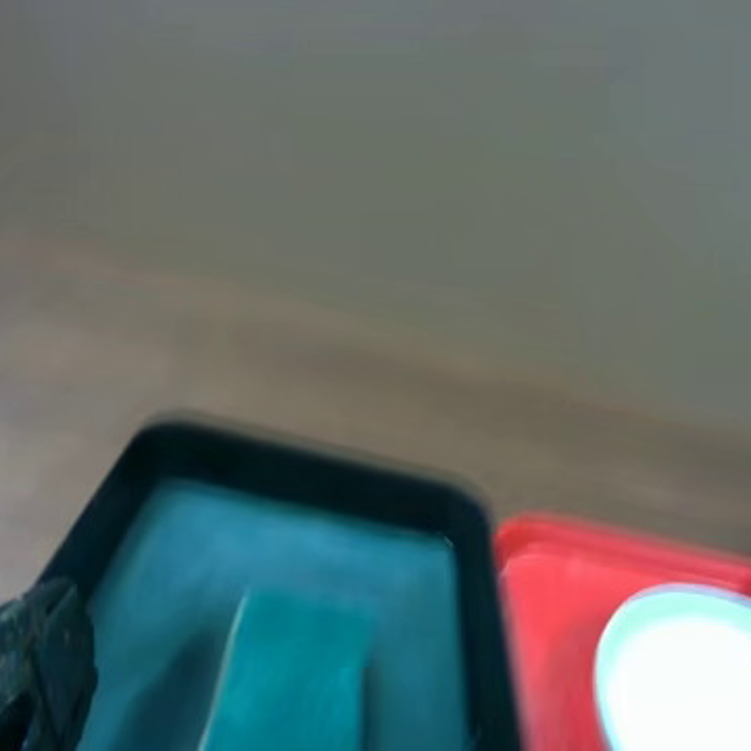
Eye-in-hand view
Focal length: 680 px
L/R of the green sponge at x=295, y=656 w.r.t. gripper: Left
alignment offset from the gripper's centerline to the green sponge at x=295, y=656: Left by 5.1 centimeters, down by 13.7 centimeters
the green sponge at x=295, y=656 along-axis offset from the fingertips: 11.4 centimeters
